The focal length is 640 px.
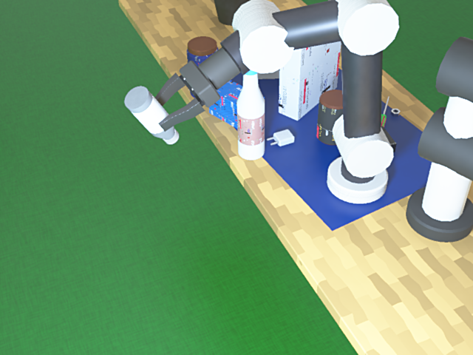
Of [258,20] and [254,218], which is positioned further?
[254,218]

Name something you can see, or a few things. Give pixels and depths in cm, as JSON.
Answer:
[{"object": "box", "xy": [307, 78], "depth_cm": 149.7}]

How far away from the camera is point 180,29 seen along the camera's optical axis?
74.71 inches

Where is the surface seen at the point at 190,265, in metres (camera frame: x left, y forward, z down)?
(0.147, 2.027, 0.279)

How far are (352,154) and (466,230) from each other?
0.264m

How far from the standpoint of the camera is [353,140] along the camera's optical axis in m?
1.246

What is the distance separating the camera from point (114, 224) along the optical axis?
7.115 feet

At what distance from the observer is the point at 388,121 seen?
1535 mm

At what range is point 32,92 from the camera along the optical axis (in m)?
2.774

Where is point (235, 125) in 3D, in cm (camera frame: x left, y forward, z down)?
(0.3, 152.6, -12.5)

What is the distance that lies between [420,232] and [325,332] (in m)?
0.676

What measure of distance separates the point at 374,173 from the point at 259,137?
270 millimetres

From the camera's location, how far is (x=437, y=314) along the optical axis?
1.119 metres

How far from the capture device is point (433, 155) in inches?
45.30

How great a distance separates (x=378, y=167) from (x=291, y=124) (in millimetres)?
319

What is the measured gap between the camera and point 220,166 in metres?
2.382

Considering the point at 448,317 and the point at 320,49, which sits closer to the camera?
the point at 448,317

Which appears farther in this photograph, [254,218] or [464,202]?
[254,218]
